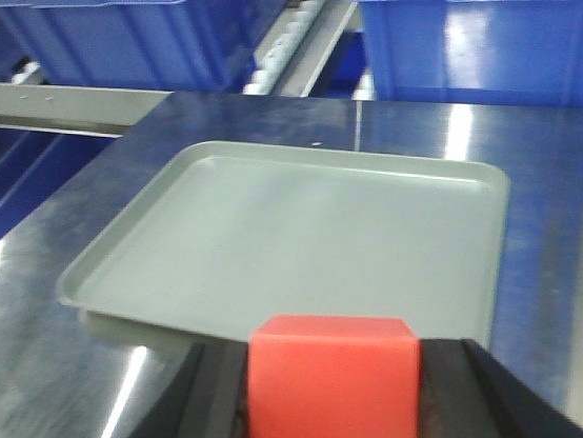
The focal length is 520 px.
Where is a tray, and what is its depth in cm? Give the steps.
Location: (243, 234)
Edge pixels: (103, 230), (498, 261)
Apparent size = √((498 − 103)² + (261 − 230)²) = 396 px
Physical size ≈ 33.1 cm
Depth = focal length × physical size ÷ apparent size = 520 × 33.1 ÷ 396 = 43.5 cm
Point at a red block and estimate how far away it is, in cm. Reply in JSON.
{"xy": [333, 381], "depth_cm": 9.7}
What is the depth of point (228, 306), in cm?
39.4
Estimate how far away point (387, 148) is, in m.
0.528
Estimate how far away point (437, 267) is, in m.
0.403
